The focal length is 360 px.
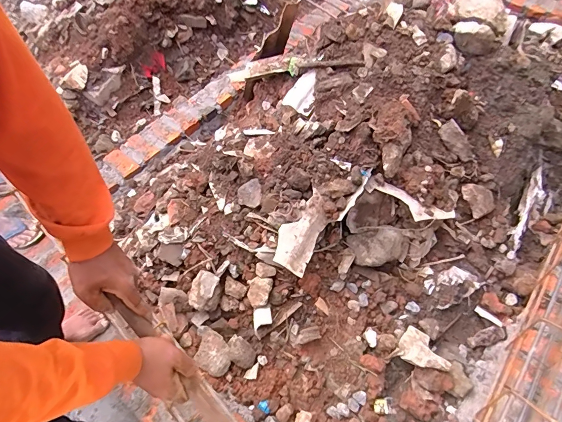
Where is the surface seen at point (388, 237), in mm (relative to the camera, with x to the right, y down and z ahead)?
(299, 74, 1001)

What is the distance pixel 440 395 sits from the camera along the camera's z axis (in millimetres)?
945

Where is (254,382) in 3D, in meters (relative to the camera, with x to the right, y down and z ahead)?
(-0.070, 0.447, 0.943)

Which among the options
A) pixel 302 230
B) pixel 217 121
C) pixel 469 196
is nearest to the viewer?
pixel 302 230

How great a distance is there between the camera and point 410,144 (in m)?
1.023

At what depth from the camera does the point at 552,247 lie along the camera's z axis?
1.061 metres

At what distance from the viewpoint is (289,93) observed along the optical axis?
44.01 inches

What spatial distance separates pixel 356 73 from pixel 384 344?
77.1 cm

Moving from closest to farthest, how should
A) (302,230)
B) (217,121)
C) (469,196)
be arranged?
(302,230), (469,196), (217,121)

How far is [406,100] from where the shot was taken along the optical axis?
100.4 centimetres

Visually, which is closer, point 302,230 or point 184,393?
point 184,393

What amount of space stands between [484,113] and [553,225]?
474mm

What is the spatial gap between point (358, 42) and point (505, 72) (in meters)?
0.437

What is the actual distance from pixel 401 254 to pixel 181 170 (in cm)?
71.2

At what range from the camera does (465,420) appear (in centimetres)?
87.5

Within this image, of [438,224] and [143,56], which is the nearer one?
[438,224]

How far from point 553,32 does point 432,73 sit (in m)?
0.972

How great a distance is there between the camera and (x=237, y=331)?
3.287 feet

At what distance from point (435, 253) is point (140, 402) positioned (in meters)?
0.894

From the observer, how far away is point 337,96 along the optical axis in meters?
1.071

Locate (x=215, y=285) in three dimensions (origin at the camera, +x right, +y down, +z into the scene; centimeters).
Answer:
(-17.7, 19.9, 96.7)

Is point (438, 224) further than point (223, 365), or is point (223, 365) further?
point (438, 224)

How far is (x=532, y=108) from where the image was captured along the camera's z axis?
3.389 feet
